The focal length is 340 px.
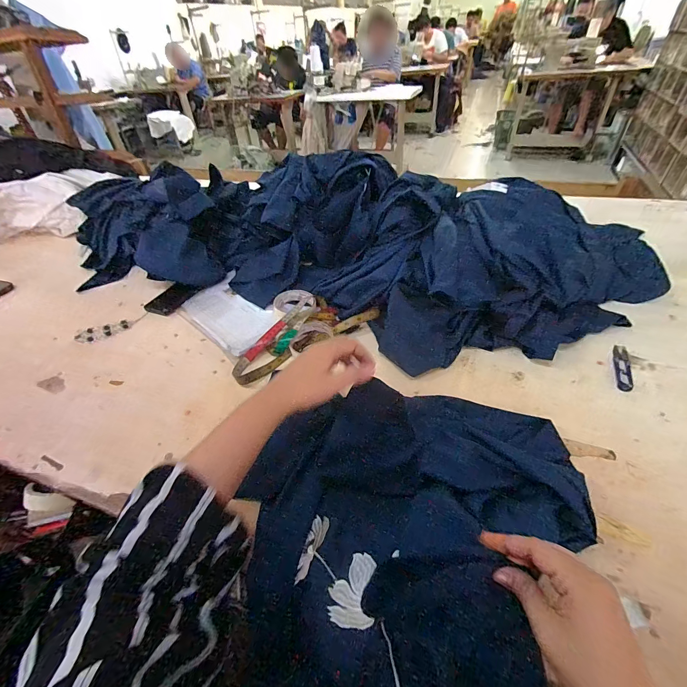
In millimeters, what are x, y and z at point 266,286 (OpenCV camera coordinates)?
(-171, -126, 759)

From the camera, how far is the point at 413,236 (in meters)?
0.690

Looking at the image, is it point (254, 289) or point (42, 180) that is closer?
point (254, 289)

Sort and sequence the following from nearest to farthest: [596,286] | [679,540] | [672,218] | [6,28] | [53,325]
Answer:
[679,540] < [596,286] < [53,325] < [672,218] < [6,28]

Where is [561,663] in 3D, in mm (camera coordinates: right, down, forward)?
(145, 212, 225)

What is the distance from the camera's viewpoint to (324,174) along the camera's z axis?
2.824 ft

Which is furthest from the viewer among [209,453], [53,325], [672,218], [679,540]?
[672,218]

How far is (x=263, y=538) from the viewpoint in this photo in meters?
0.398

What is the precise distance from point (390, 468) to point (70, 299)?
2.938 ft

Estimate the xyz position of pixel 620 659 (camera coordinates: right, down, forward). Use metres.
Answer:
(0.176, 0.201, 0.216)

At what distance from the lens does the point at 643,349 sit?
571 millimetres

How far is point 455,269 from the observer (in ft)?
1.949

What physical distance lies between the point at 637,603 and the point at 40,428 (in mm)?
818

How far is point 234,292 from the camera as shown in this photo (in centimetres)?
78.0

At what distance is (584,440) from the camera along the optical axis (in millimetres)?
464

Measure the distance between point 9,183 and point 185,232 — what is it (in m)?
0.728

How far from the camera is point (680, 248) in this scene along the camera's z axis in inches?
30.27

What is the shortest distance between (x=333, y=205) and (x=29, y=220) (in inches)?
42.43

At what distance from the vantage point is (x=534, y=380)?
0.546m

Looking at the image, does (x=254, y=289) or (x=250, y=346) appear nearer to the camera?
(x=250, y=346)

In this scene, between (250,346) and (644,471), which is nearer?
(644,471)

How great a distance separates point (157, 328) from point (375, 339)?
0.469m

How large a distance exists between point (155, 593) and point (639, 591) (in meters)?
0.456
